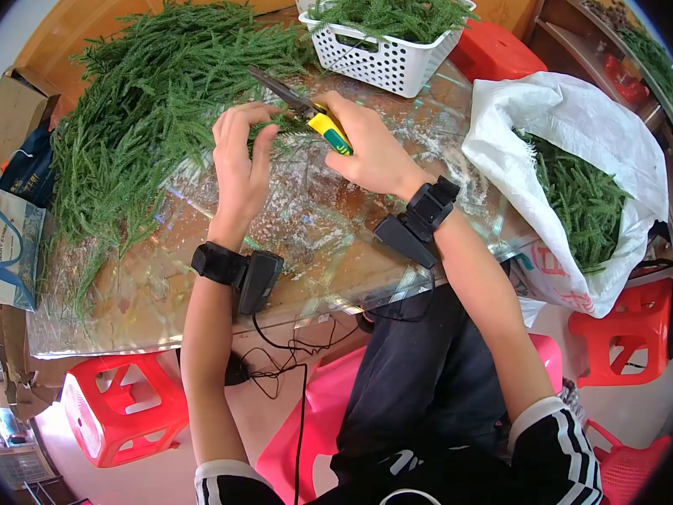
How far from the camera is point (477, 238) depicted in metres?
0.239

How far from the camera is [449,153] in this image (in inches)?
11.95

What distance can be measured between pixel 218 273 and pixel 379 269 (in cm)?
17.5

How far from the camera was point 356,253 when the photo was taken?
29.4 centimetres

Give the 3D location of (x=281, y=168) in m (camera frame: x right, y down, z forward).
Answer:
(-0.072, -0.111, 0.325)

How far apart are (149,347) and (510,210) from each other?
55.3cm

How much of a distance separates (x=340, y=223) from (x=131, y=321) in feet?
1.172

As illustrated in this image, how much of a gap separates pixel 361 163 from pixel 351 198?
9.9cm

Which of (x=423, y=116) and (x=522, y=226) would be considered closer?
(x=522, y=226)

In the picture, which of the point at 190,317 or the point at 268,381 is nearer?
the point at 190,317

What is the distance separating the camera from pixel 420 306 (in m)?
0.351

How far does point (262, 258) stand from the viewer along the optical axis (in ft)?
0.830

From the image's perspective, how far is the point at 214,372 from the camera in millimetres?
237

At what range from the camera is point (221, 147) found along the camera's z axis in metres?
0.197

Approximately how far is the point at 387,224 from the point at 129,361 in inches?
37.02

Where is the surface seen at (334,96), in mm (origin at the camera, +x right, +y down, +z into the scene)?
(0, -138, 198)

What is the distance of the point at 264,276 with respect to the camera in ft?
0.837

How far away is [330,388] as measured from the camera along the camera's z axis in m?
0.462

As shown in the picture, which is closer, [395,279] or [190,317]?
[190,317]

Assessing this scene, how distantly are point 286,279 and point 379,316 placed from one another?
0.217m

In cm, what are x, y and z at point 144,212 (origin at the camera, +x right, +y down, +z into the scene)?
(-31.3, -6.4, 33.3)

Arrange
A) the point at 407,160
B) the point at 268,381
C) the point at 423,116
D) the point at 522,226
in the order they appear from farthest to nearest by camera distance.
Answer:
the point at 268,381
the point at 423,116
the point at 522,226
the point at 407,160

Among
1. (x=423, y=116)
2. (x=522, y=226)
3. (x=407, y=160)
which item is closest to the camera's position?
(x=407, y=160)
